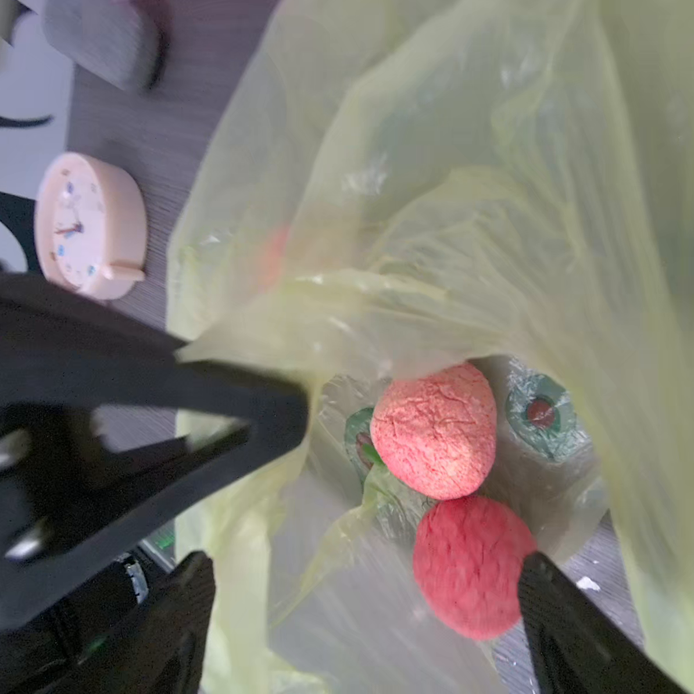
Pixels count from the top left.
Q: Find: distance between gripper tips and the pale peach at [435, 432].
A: 8.2 centimetres
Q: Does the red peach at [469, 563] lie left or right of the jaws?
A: Right
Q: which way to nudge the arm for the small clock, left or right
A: Left
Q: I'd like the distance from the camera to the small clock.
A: 34.9 centimetres
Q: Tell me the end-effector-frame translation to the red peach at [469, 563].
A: Right by 3.9 centimetres / down by 6.4 centimetres / forward by 4.9 centimetres
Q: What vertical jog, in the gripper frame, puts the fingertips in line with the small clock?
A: Up by 2.3 centimetres
